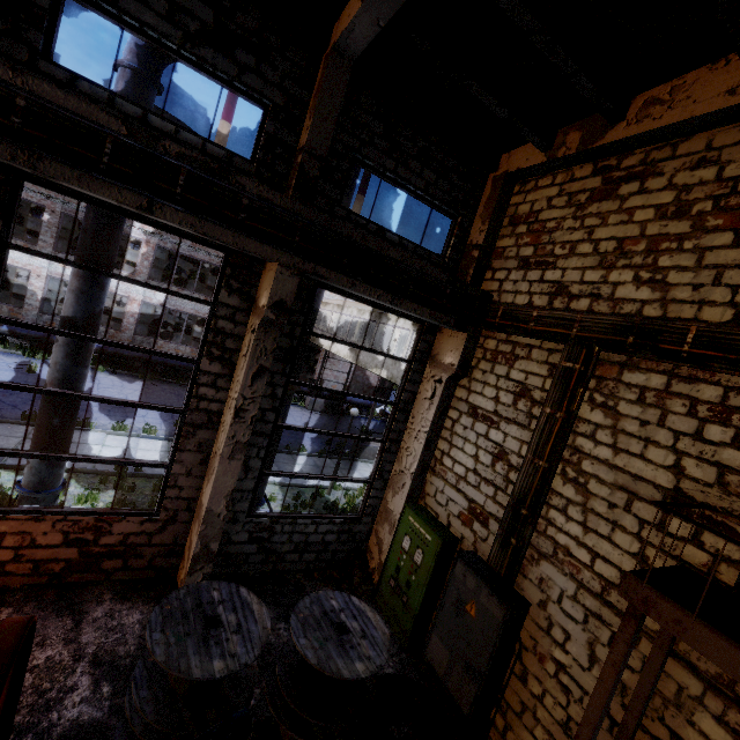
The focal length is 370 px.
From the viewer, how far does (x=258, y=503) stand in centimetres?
894

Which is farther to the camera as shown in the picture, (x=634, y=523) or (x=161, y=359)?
(x=161, y=359)

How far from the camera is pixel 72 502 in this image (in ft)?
30.5

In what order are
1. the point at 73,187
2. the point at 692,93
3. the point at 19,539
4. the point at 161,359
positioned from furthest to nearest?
1. the point at 161,359
2. the point at 19,539
3. the point at 692,93
4. the point at 73,187

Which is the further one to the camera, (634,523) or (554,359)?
(554,359)

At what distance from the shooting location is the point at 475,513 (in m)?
7.37

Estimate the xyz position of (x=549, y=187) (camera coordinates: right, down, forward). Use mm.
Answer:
(3684, -3732, 7582)

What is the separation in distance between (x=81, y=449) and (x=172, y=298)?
45.1 feet

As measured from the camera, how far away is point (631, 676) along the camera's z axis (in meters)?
4.77

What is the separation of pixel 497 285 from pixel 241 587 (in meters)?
7.56

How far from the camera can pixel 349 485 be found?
15547 millimetres

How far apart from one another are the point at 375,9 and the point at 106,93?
13.0ft

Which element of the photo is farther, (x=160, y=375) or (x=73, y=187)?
(x=160, y=375)

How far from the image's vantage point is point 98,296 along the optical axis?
6.65m

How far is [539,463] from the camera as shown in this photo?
6383mm

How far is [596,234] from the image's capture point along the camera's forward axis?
21.4 ft

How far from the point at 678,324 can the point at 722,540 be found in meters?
2.75

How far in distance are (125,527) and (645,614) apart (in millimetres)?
7818

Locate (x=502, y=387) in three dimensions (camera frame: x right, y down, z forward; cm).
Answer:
(268, 36, 749)

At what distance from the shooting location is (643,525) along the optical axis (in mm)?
5020

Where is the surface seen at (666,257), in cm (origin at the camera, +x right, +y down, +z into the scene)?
(441, -167, 550)

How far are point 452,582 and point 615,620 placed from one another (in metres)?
2.61

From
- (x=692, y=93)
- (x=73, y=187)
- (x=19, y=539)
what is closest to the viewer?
(x=73, y=187)
